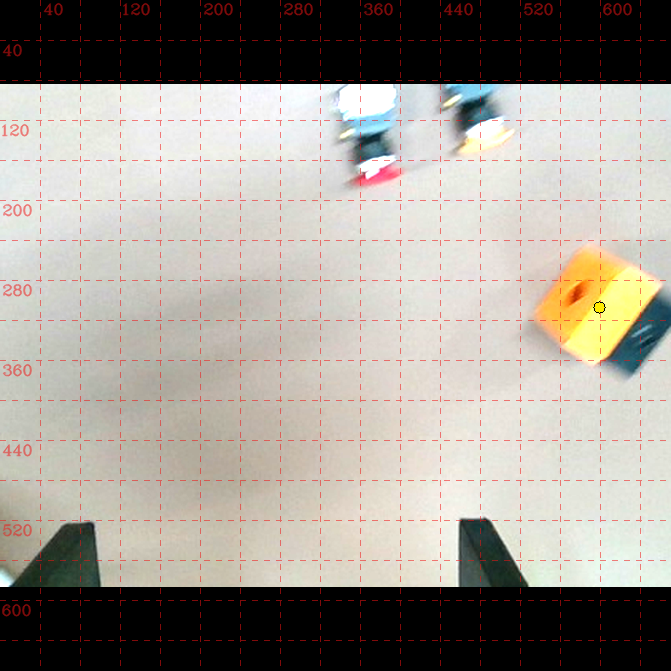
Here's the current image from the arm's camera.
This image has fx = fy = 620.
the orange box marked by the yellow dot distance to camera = 47.4 centimetres
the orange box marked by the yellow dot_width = 9.3 centimetres
